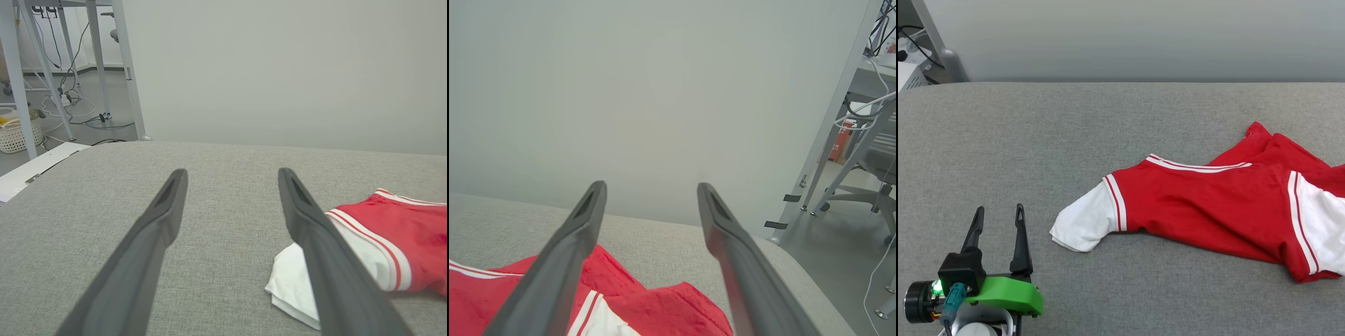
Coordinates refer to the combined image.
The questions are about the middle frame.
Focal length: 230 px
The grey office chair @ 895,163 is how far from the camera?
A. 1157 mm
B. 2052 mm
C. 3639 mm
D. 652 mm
A.
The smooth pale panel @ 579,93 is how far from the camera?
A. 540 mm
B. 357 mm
A.
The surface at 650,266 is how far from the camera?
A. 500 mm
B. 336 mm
B.
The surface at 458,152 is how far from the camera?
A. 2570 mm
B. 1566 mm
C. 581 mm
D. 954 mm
C.
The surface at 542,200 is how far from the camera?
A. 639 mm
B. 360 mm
A.
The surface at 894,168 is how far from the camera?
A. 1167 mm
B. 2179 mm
A.
